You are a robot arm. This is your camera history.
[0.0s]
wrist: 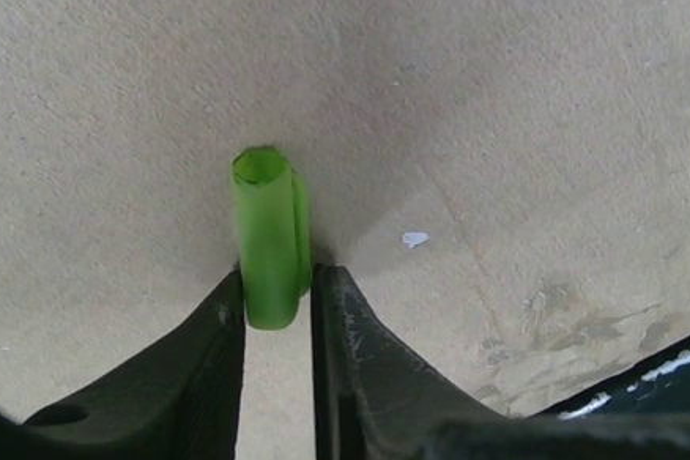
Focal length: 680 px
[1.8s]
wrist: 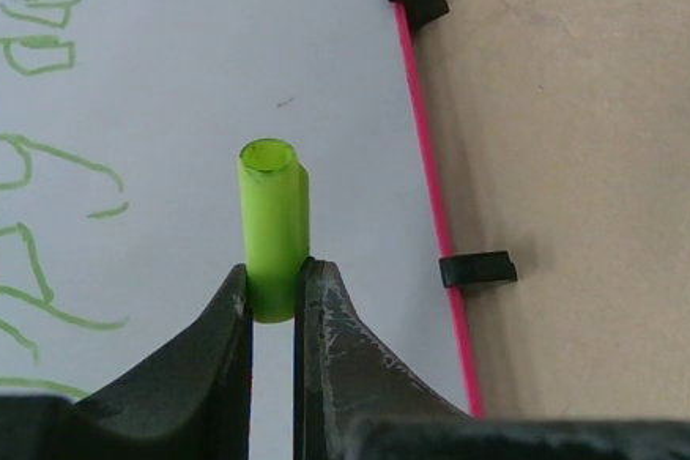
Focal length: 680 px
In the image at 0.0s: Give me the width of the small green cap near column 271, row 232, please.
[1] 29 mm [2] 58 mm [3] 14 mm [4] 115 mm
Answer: 3
